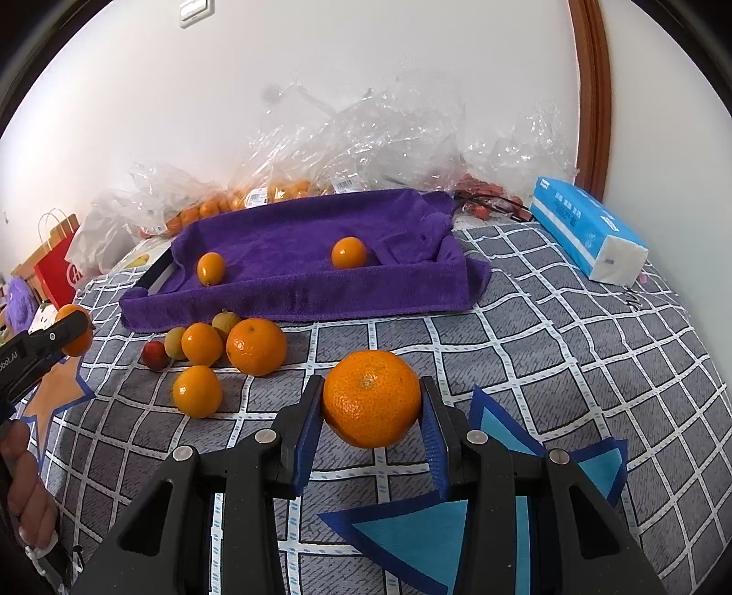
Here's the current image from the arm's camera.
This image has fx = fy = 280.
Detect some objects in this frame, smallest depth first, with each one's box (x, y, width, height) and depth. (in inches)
red round fruit: [141, 341, 29, 31], 6.8 in
brownish green round fruit: [164, 327, 23, 34], 7.1 in
blue tissue pack: [530, 177, 118, 109], 7.5 in
purple towel-covered tray: [120, 189, 370, 143], 11.6 in
clear plastic bag: [229, 70, 236, 140], 12.5 in
clear plastic bag: [463, 104, 114, 100], 13.6 in
clear plastic bag: [114, 164, 117, 74], 14.2 in

